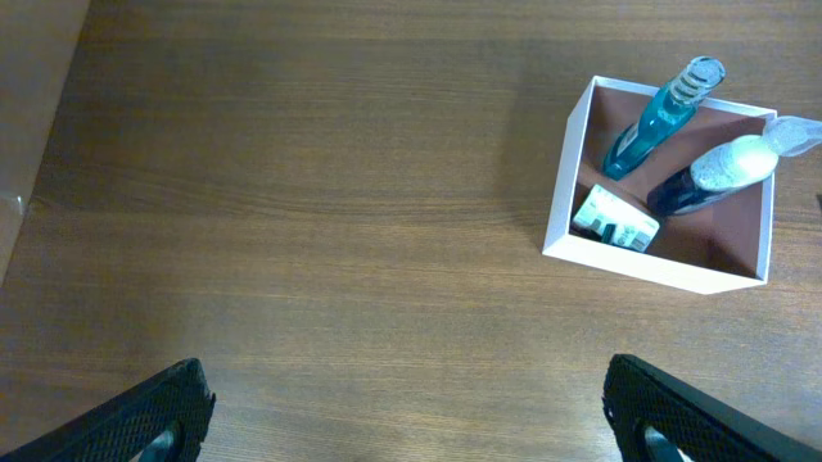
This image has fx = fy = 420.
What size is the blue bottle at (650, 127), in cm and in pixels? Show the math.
Actual size ≈ 17.3 cm
Endpoints: (605, 173), (719, 60)
Apparent size = √((719 - 605)² + (173 - 60)²) = 161 px
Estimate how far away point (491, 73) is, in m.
0.575
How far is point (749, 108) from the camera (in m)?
0.444
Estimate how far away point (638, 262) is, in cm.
42.7
